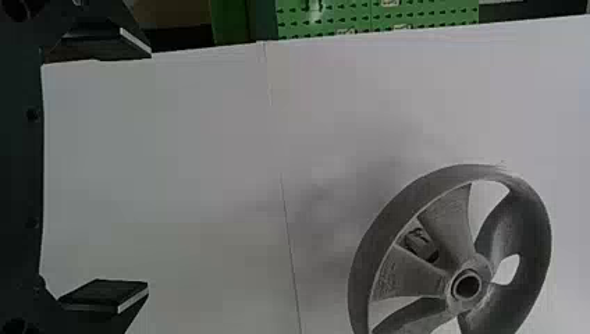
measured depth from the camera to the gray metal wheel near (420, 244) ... 17.0 inches
